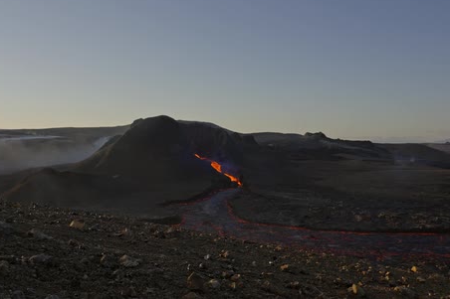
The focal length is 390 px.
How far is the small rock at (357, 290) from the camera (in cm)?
828.9
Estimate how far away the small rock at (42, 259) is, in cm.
637.1
